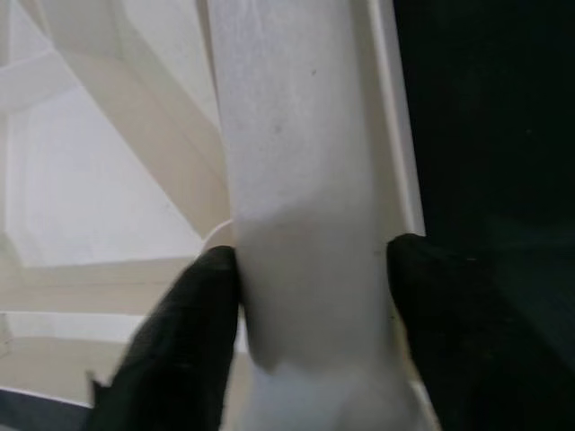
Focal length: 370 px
Q1. Estimate depth: the surface at (325, 401). Answer in a sentence.
A1. I'd say 3.2 inches.

Q2. Tell me the distance from the camera to the surface at (217, 311). Answer in a sentence.
A2. It's roughly 3.1 inches from the lens.

Q3. Estimate depth: the surface at (167, 70). Tell me briefly.
A3. Approximately 6.5 inches.

